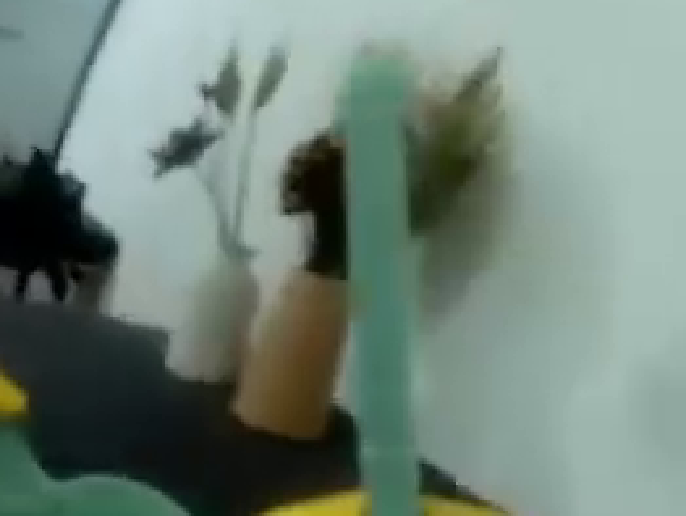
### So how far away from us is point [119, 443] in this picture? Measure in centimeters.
33.1 cm.

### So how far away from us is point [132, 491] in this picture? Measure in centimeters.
20.9 cm.

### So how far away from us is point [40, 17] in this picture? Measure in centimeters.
187.7 cm.

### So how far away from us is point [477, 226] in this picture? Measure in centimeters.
50.4 cm.

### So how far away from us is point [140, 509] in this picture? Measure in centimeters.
20.7 cm.

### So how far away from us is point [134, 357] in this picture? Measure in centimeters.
50.5 cm.

